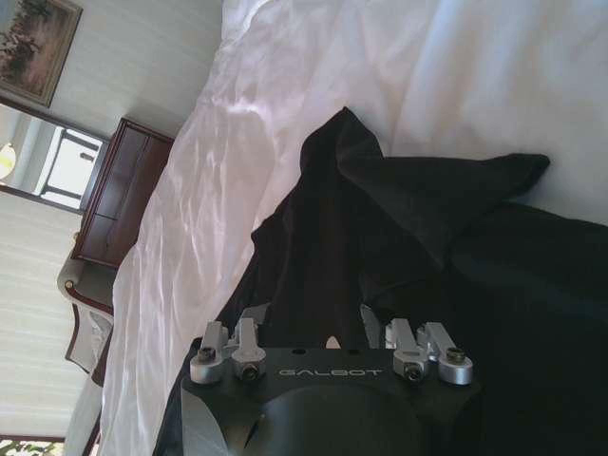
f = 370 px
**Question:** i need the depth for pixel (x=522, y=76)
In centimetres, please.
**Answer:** About 21.6 centimetres.

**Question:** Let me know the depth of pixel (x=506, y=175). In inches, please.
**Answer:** About 7.7 inches from the camera.

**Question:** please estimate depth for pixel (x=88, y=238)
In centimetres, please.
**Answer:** Maybe 281.1 centimetres.

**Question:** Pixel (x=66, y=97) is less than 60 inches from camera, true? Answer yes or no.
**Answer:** no

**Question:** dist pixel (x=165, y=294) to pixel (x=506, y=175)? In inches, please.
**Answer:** approx 26.7 inches

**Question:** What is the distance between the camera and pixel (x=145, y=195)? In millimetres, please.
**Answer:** 2861 millimetres.

